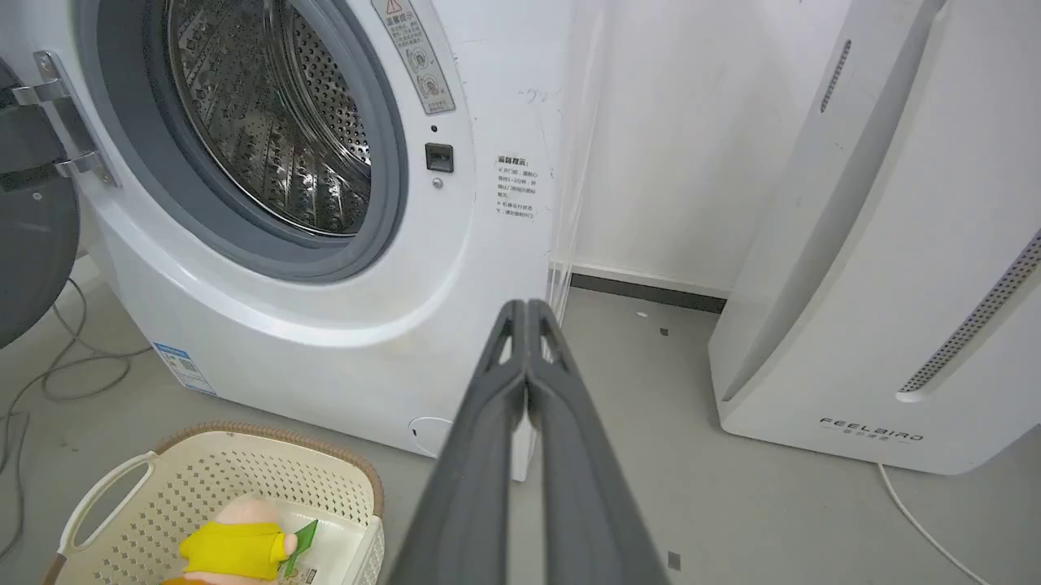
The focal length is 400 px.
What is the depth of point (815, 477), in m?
0.62
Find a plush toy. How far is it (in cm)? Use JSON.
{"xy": [237, 549], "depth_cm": 43.6}
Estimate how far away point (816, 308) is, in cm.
47.3
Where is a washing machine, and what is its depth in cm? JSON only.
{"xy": [302, 145], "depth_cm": 69.4}
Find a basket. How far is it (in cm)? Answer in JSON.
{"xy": [225, 460], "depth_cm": 51.3}
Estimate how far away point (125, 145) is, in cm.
40.1
